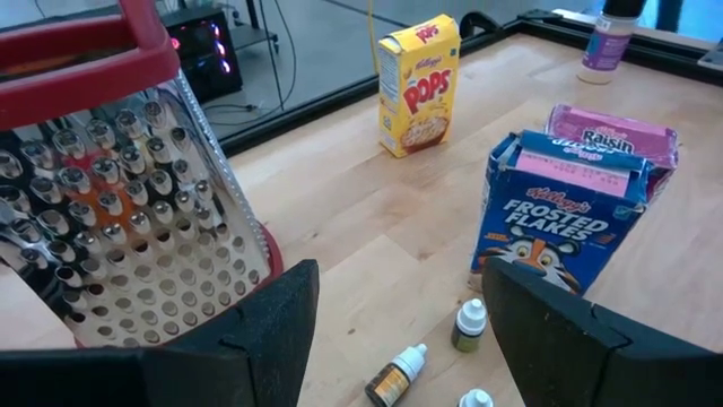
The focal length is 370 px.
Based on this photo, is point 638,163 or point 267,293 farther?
point 638,163

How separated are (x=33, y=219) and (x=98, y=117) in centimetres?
6.0

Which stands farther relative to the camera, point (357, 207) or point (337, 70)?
point (337, 70)

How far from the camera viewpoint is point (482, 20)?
2.144 ft

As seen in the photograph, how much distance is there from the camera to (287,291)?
0.082 meters

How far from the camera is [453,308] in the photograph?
27.4 cm

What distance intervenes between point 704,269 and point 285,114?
1.461 ft

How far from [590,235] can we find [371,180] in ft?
0.737

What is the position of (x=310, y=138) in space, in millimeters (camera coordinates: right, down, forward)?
(-67, -85, 450)

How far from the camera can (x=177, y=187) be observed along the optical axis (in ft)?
0.657

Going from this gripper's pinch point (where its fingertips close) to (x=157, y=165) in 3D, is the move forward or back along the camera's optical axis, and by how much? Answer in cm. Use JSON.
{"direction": "forward", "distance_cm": 7.8}

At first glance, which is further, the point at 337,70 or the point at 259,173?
the point at 337,70

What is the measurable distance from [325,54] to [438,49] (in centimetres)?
277.5

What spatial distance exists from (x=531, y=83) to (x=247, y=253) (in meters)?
0.475

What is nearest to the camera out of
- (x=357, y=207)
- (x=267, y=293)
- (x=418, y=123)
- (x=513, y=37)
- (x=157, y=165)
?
(x=267, y=293)

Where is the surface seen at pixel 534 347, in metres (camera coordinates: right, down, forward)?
(0.037, 0.030, 0.079)

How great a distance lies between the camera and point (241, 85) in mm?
2634

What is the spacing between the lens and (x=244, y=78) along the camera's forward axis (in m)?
2.699

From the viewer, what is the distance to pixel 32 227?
0.566 ft

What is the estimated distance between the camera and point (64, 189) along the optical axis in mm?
170

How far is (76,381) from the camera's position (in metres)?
0.036

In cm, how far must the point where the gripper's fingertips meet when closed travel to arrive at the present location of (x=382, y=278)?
19.0

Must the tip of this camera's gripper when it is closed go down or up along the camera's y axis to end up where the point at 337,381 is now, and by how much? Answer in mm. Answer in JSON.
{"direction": "down", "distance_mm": 95}

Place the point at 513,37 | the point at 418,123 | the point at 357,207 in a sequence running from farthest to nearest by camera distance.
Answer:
the point at 513,37 → the point at 418,123 → the point at 357,207

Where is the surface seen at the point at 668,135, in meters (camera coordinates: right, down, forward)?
(0.180, -0.043, 0.215)

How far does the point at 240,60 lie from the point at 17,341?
10.019 feet

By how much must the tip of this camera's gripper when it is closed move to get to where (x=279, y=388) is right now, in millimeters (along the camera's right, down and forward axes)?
(-27, 18, -36)
